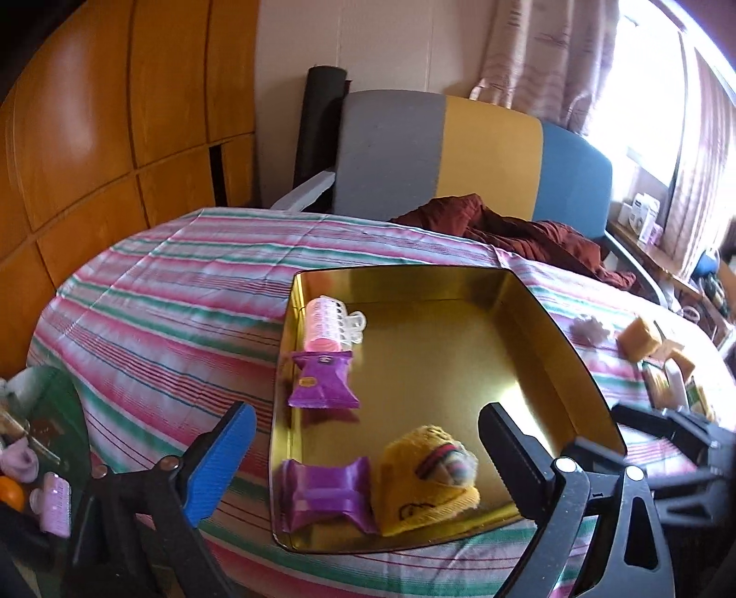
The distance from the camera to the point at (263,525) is 15.8 centimetres.
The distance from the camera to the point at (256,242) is 47.5 centimetres.
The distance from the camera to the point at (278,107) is 101.4 centimetres.
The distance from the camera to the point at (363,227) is 52.7 centimetres.
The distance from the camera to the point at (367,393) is 25.4 centimetres.
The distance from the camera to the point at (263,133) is 110.5 centimetres.
